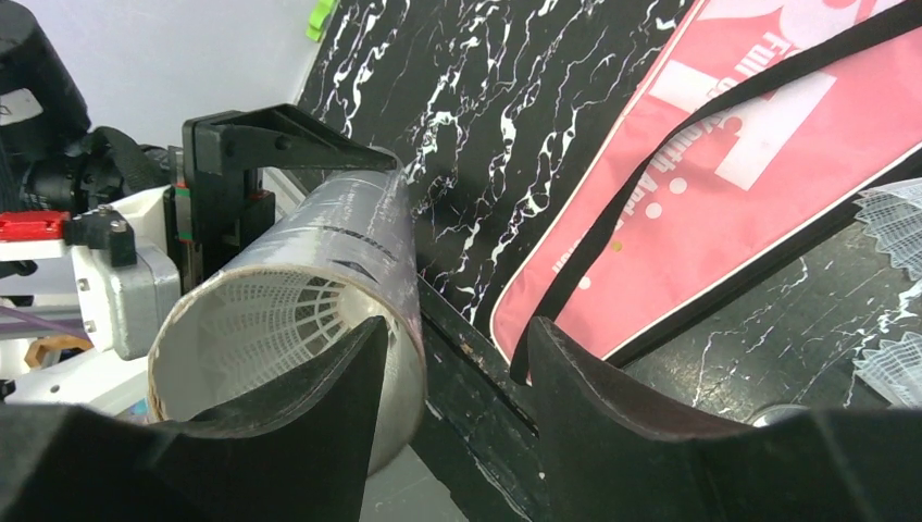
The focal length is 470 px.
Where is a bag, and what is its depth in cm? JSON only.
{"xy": [805, 127], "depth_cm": 29.7}
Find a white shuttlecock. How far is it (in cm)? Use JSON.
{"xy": [888, 370], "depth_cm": 28.1}
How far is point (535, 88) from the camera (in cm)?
42.7
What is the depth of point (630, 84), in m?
0.377
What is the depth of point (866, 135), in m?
0.282
